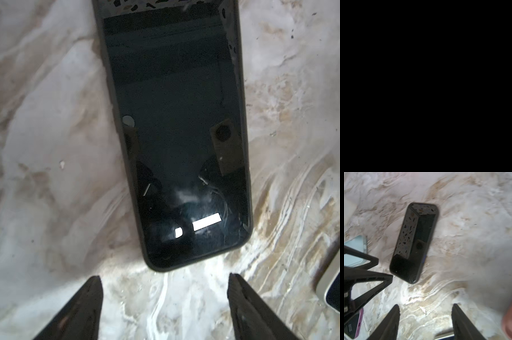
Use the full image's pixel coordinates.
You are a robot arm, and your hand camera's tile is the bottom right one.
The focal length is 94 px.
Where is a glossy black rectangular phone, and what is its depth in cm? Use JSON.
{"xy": [414, 243], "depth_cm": 18.9}
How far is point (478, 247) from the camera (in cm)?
15.1
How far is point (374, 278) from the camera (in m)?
0.133
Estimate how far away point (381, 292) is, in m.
0.217
